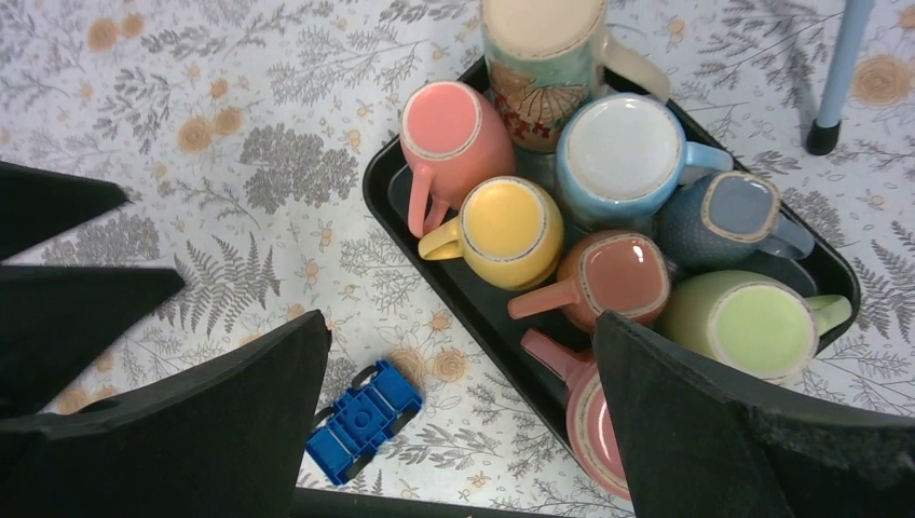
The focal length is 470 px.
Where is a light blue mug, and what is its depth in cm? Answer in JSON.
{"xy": [627, 157], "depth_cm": 30.0}
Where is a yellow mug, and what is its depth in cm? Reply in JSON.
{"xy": [503, 232], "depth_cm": 29.8}
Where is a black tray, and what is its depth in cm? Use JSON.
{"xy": [821, 274], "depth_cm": 34.0}
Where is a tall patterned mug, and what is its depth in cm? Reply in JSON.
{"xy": [550, 48], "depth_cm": 26.8}
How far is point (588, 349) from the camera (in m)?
0.37
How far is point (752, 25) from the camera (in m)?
0.38
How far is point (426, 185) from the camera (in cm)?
33.1
